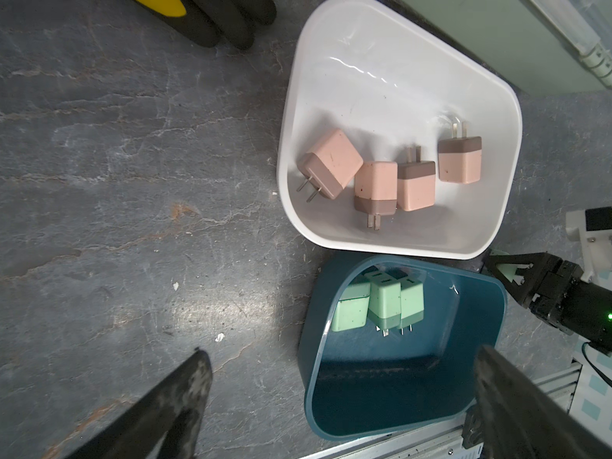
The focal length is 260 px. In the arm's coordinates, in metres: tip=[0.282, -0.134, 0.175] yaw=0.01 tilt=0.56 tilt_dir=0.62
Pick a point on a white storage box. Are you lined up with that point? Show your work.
White storage box: at (381, 81)
Spot straight below the gripper: (258, 259)
Gap right in the image ≈ 0.124 m
Gap up in the image ≈ 0.157 m
Image right, in the arm's axes = (cos(yaw), sin(yaw)) = (cos(0.01), sin(0.01)) = (1.000, 0.010)
Image up, in the arm's axes = (-sin(yaw), cos(yaw)) = (-0.010, 1.000)
Move = gap right × image right + gap up × image up = 0.124 × (1.000, 0.010) + 0.157 × (-0.010, 1.000) = (0.122, 0.158) m
Goal = tip + move = (0.282, -0.134) + (0.122, 0.158) = (0.404, 0.024) m
Distance to move = √(0.122² + 0.158²) = 0.200 m
Lined up (within 0.02 m)? 0.200 ≥ 0.02, so no
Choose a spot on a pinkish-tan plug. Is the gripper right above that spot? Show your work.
Pinkish-tan plug: at (329, 165)
Spot straight below the gripper: (258, 259)
Gap right in the image ≈ 0.059 m
Gap up in the image ≈ 0.078 m
Image right, in the arm's axes = (cos(yaw), sin(yaw)) = (cos(0.01), sin(0.01)) = (1.000, 0.010)
Image up, in the arm's axes = (-sin(yaw), cos(yaw)) = (-0.010, 1.000)
Move = gap right × image right + gap up × image up = 0.059 × (1.000, 0.010) + 0.078 × (-0.010, 1.000) = (0.058, 0.079) m
Goal = tip + move = (0.282, -0.134) + (0.058, 0.079) = (0.340, -0.055) m
Distance to move = √(0.058² + 0.079²) = 0.098 m
Lined up (within 0.02 m)? 0.098 ≥ 0.02, so no
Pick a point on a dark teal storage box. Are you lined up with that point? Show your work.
Dark teal storage box: at (381, 385)
Spot straight below the gripper: (258, 259)
Gap right in the image ≈ 0.127 m
Gap up in the image ≈ -0.153 m
Image right, in the arm's axes = (cos(yaw), sin(yaw)) = (cos(0.01), sin(0.01)) = (1.000, 0.010)
Image up, in the arm's axes = (-sin(yaw), cos(yaw)) = (-0.010, 1.000)
Move = gap right × image right + gap up × image up = 0.127 × (1.000, 0.010) + (-0.153) × (-0.010, 1.000) = (0.129, -0.152) m
Goal = tip + move = (0.282, -0.134) + (0.129, -0.152) = (0.411, -0.286) m
Distance to move = √(0.129² + (-0.152)²) = 0.199 m
Lined up (within 0.02 m)? 0.199 ≥ 0.02, so no
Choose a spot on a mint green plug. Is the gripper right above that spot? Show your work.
Mint green plug: at (384, 309)
Spot straight below the gripper: (258, 259)
Gap right in the image ≈ 0.118 m
Gap up in the image ≈ -0.057 m
Image right, in the arm's axes = (cos(yaw), sin(yaw)) = (cos(0.01), sin(0.01)) = (1.000, 0.010)
Image up, in the arm's axes = (-sin(yaw), cos(yaw)) = (-0.010, 1.000)
Move = gap right × image right + gap up × image up = 0.118 × (1.000, 0.010) + (-0.057) × (-0.010, 1.000) = (0.119, -0.056) m
Goal = tip + move = (0.282, -0.134) + (0.119, -0.056) = (0.401, -0.190) m
Distance to move = √(0.119² + (-0.056)²) = 0.132 m
Lined up (within 0.02 m)? 0.132 ≥ 0.02, so no
